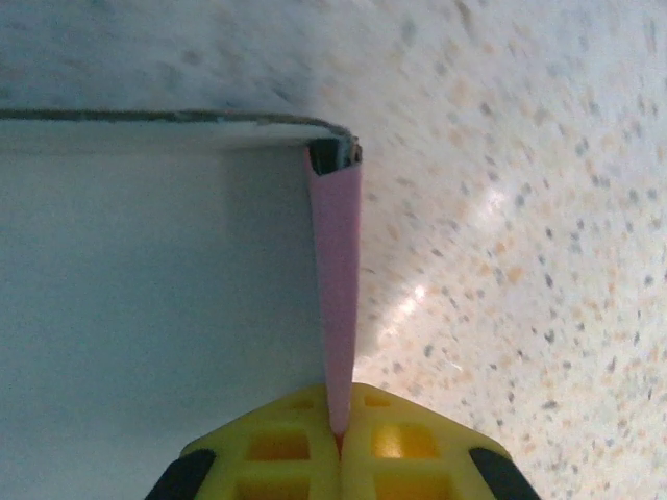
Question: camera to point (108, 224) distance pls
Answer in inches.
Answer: approx. 3.4 inches

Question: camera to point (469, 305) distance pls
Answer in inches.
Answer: approx. 4.1 inches

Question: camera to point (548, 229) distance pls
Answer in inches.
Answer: approx. 4.0 inches

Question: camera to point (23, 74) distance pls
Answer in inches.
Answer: approx. 3.1 inches

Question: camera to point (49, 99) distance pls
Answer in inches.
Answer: approx. 3.1 inches

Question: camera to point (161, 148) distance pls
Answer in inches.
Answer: approx. 3.2 inches

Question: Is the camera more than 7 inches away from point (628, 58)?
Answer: no

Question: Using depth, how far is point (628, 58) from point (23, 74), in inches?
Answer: approx. 5.1 inches

